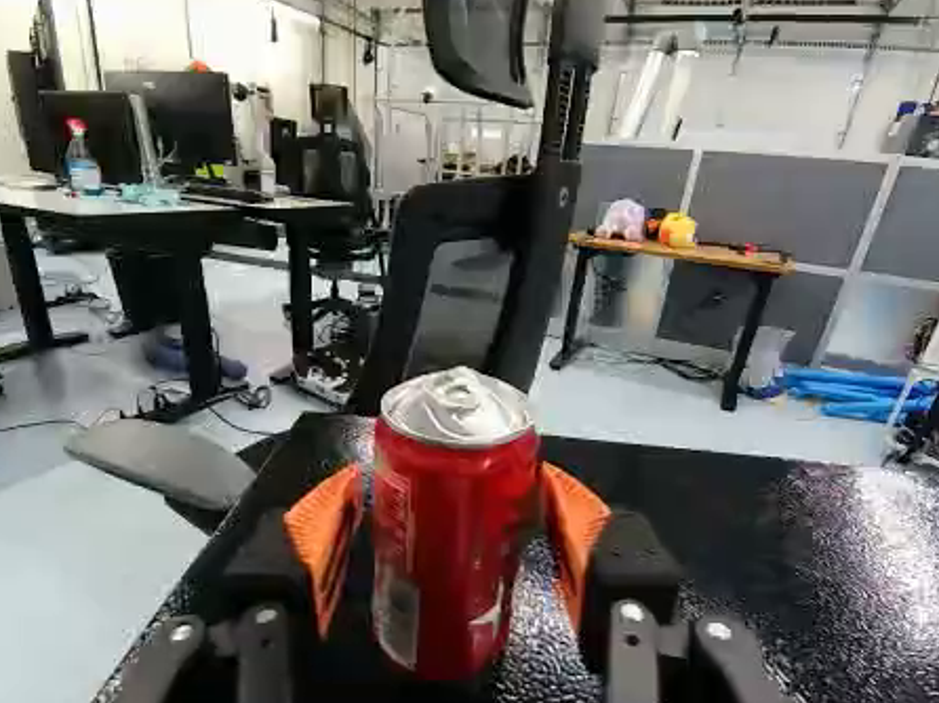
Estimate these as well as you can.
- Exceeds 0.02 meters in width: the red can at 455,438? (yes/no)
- Yes.
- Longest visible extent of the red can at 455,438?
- It's about 113 millimeters long.
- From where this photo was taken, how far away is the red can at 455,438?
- It's roughly 151 millimeters from the lens.
